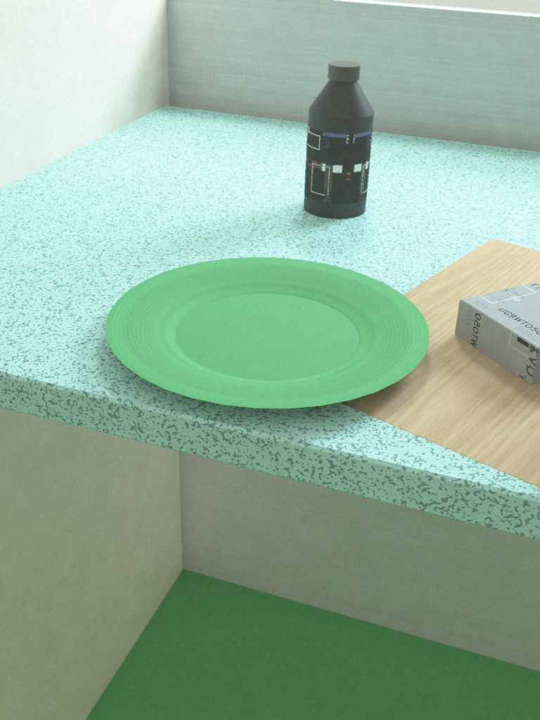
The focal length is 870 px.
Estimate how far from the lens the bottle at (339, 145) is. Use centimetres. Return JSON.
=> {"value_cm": 82.0}
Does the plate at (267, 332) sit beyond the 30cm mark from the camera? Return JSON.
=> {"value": true}
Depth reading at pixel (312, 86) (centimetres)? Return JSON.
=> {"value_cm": 115.6}
